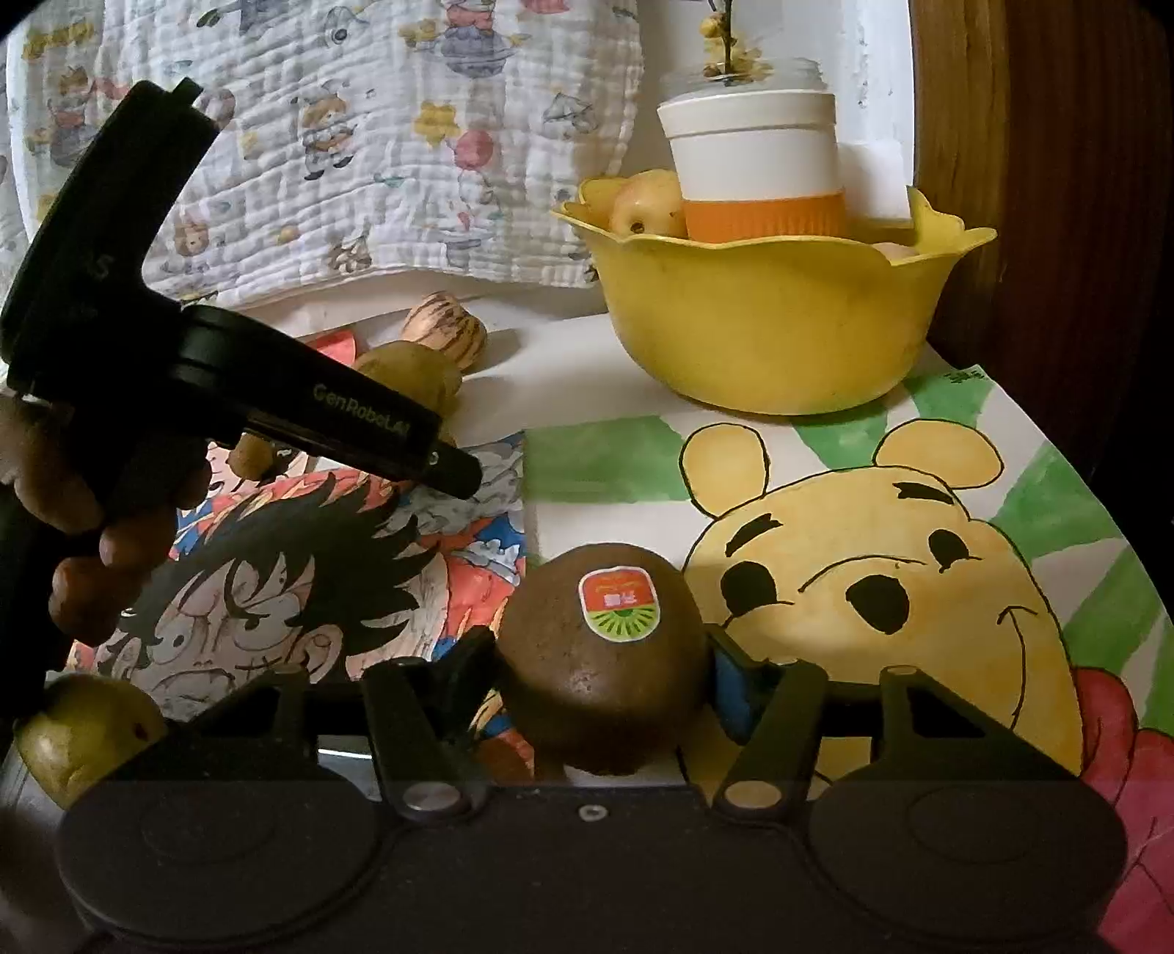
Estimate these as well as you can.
Using clock directions with 12 straight ahead, is the yellow bowl at (789, 323) nearer 3 o'clock or 9 o'clock for someone in front of the camera facing it?
9 o'clock
Sweeping your eyes across from the right edge, would the yellow bowl at (789, 323) be seen after or before the midpoint?
Before
If a sonar at the camera pinged, whose echo would come back first, the brown kiwi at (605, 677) or the yellowish apple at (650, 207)?
The brown kiwi
Would the yellowish apple take up more of the picture if it were relocated to the brown kiwi's position?
Yes
